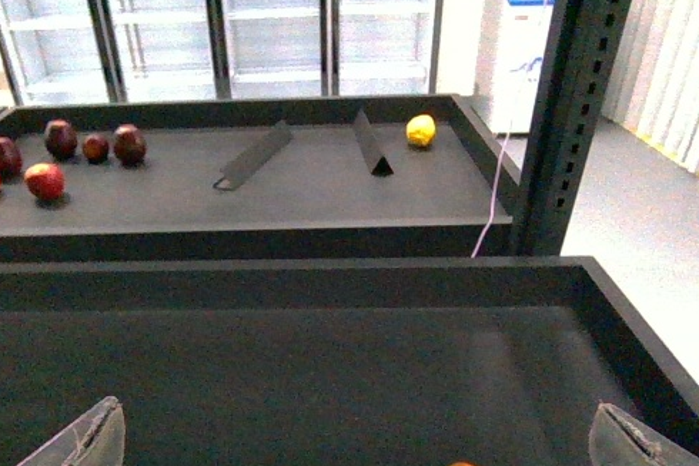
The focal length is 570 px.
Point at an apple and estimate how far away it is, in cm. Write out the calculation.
Pixel: (44, 180)
Opposite edges: (44, 163), (44, 200)
Size in pixels = 200 - 163 = 37 px
Actual size ~ 7.4 cm
Depth = focal length * actual size / size in pixels = 570 * 7.4 / 37 = 114.0 cm
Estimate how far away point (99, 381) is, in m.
0.700
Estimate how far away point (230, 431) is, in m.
0.628
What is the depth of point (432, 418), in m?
0.638
